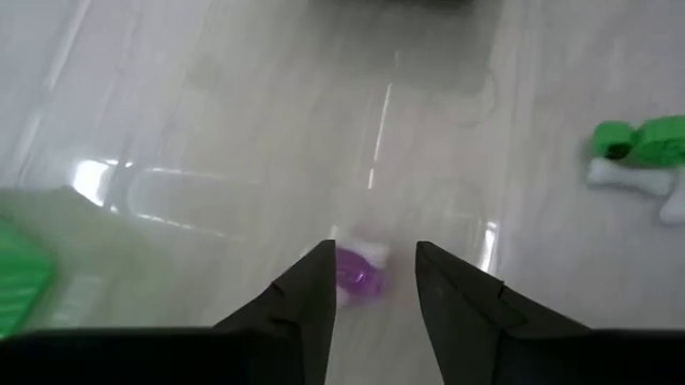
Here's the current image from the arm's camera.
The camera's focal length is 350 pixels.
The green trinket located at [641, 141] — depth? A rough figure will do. Roughly 11 centimeters.
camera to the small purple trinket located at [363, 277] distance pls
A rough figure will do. Roughly 13 centimeters.
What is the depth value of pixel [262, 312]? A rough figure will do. Roughly 6 centimeters.
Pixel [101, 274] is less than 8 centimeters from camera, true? No.
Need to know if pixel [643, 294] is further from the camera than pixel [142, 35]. No.
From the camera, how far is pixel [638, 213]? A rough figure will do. Roughly 12 centimeters.
